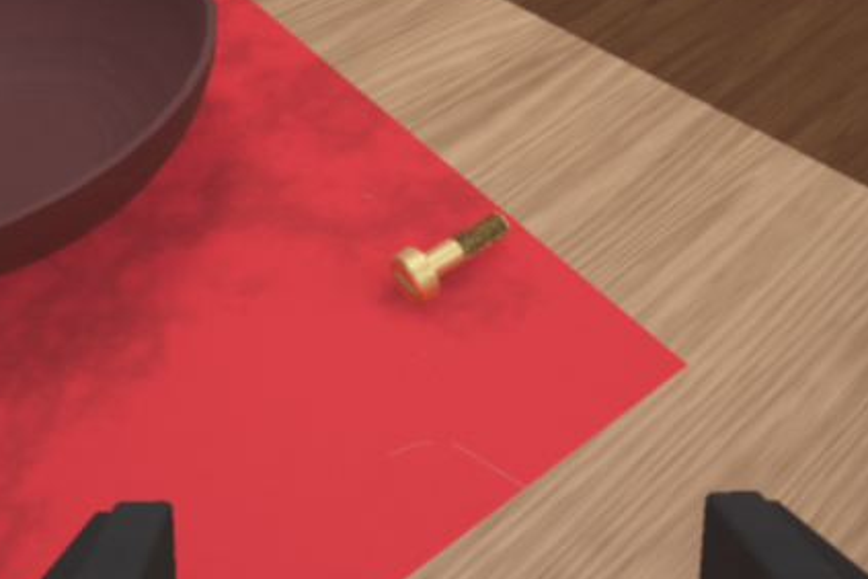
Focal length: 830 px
distance from fingertips to the bolt?
[A] 0.81 m [B] 0.44 m [C] 0.13 m [D] 0.24 m
[C]

how far do the fingers have to go forward to get to the spot at x=228, y=462
[A] 0.05 m [B] 0.10 m
[B]

What's the left-right separation from the fingertips to the spot at x=228, y=462?
[A] 0.04 m left [B] 0.04 m right
[A]

Does the spot at x=809, y=354 lie on the left-hand or right-hand side of the gripper?
[A] right [B] left
[A]

Would the gripper still be short of the spot at x=809, y=354 after advancing 0.08 m in the direction it points?
[A] Yes [B] No
[A]

